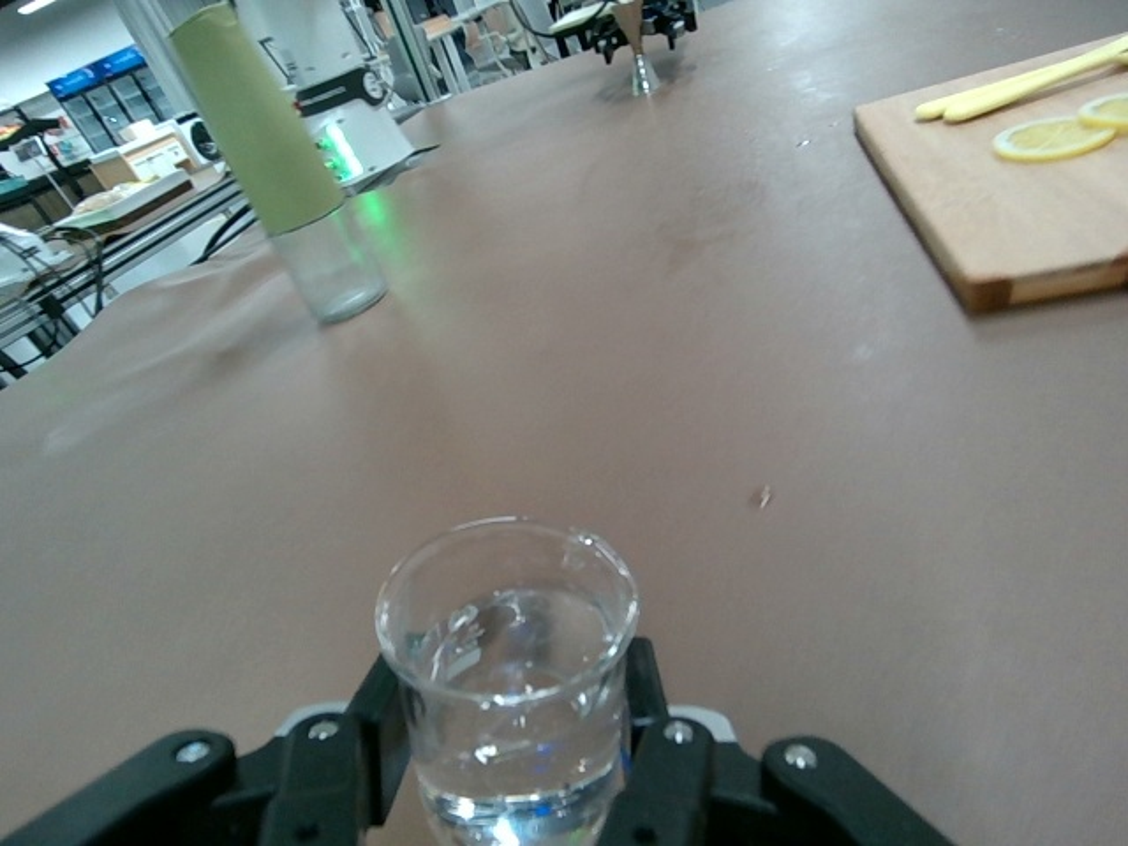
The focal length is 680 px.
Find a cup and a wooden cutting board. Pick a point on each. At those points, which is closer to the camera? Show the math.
Cup: at (506, 617), depth ≈ 17.1 cm
Wooden cutting board: at (1016, 233), depth ≈ 32.4 cm
Comparison: 17.1 < 32.4
Closer to the camera: cup
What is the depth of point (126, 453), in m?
0.50
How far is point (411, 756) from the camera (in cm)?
14.5
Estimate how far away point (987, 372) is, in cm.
27.8
